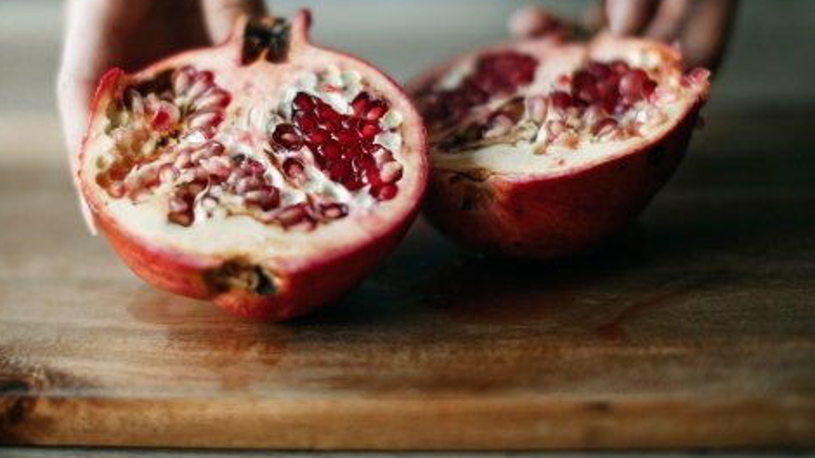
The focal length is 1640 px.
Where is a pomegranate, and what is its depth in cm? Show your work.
Position in the image: (255, 170)
Edge pixels: (78, 174), (425, 167)
Size in pixels = √((425 − 78)² + (174 − 167)²) = 347 px
Real size ≈ 9.5 cm
Depth = focal length × real size / size in pixels = 1640 × 9.5 / 347 = 44.9 cm
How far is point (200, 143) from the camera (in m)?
0.459
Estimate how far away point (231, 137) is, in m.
0.460
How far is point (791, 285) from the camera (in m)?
0.458
